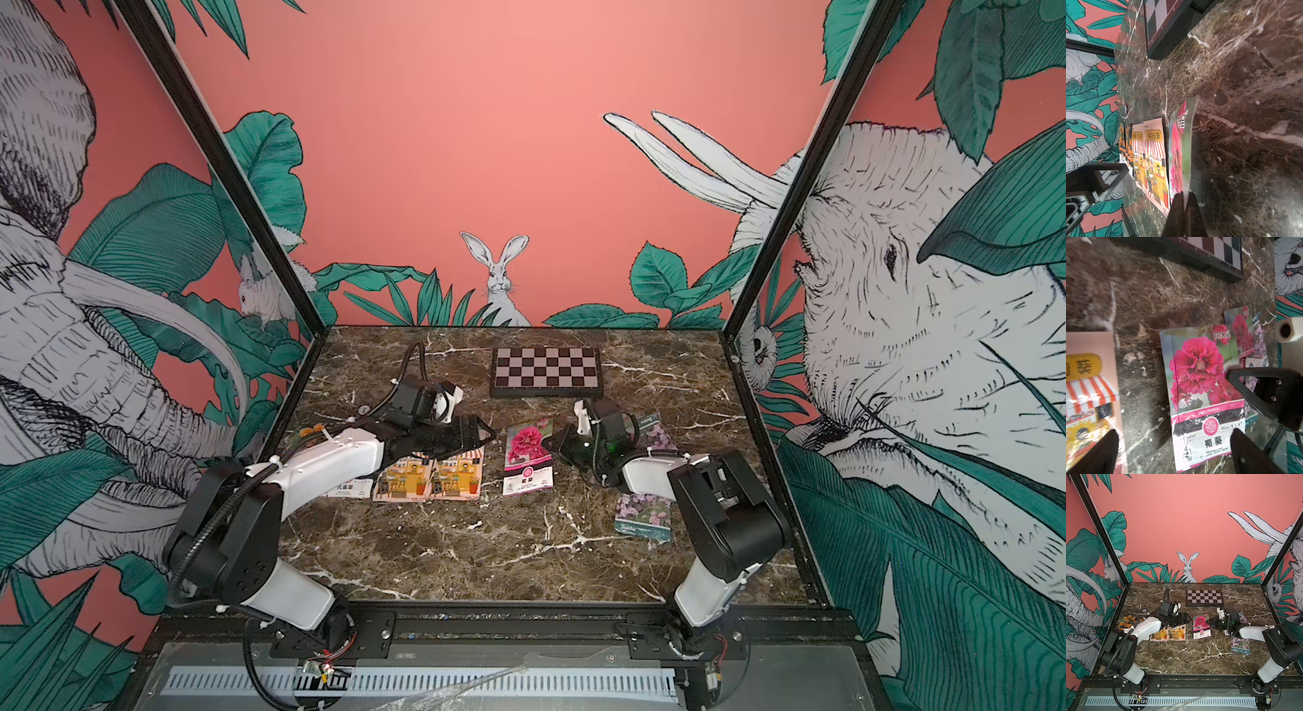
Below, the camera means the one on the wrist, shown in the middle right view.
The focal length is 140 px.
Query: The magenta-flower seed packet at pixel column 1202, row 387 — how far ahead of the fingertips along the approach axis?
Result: That'd be 81 mm.
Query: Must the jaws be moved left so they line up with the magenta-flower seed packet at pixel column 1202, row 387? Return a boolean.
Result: false
